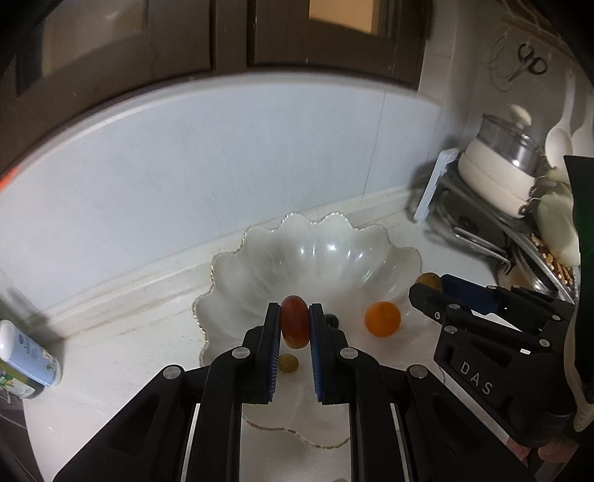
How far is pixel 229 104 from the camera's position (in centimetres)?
18.0

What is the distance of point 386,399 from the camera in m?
0.051

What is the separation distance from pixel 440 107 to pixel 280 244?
0.409 m

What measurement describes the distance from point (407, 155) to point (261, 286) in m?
0.348

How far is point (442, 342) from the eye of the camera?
77 mm

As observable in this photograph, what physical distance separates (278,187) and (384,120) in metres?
0.192

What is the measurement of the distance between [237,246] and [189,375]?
24.5 centimetres

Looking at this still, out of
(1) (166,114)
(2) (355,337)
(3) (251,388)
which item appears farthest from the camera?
(2) (355,337)

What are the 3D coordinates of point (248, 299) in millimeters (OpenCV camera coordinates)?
(-58, 59, 278)

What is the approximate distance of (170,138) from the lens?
0.174m

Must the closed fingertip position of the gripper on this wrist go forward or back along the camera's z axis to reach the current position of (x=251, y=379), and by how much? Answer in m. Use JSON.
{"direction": "back", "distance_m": 0.062}

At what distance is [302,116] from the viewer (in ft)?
0.747

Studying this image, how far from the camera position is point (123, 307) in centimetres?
25.4

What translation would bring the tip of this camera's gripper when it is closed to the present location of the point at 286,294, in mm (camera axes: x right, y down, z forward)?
(-11, 22, 170)

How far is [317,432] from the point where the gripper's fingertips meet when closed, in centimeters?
11.9

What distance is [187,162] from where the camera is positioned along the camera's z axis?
201mm

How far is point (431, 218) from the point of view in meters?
0.453

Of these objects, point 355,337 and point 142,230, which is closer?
point 142,230

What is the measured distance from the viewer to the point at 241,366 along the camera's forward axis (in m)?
0.069

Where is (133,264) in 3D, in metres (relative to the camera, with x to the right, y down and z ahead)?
(-0.207, 0.016, 0.240)

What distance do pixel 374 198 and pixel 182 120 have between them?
1.116ft

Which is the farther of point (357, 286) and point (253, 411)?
point (357, 286)

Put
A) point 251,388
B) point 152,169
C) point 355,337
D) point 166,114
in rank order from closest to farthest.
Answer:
point 251,388, point 166,114, point 152,169, point 355,337

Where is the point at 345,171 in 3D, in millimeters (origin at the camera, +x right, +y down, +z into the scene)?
(76, -120, 323)

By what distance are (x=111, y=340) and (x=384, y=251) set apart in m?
0.414

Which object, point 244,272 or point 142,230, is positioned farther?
point 244,272

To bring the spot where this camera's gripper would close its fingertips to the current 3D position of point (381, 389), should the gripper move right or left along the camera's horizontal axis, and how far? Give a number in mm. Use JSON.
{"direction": "right", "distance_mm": 26}
